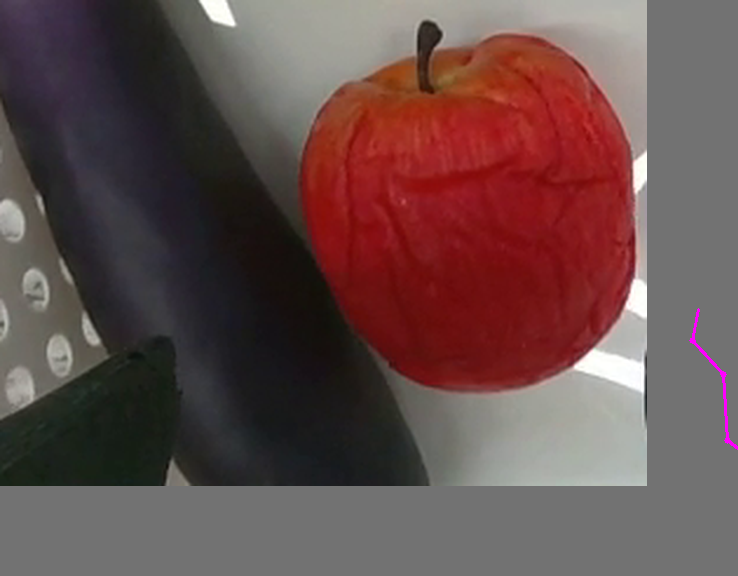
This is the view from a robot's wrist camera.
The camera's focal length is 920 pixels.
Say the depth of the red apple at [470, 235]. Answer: 15.0 centimetres
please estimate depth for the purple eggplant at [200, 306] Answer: 18.1 centimetres
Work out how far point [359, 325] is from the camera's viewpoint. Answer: 16.5 centimetres
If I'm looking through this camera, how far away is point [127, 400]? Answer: 12.9 centimetres
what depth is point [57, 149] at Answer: 18.2 centimetres
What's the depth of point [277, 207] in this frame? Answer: 19.9 centimetres
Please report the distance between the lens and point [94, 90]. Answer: 18.0 centimetres
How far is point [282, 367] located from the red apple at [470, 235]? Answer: 5.4 centimetres
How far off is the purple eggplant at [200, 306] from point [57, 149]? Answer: 4.0 centimetres
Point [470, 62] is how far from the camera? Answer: 16.7 centimetres
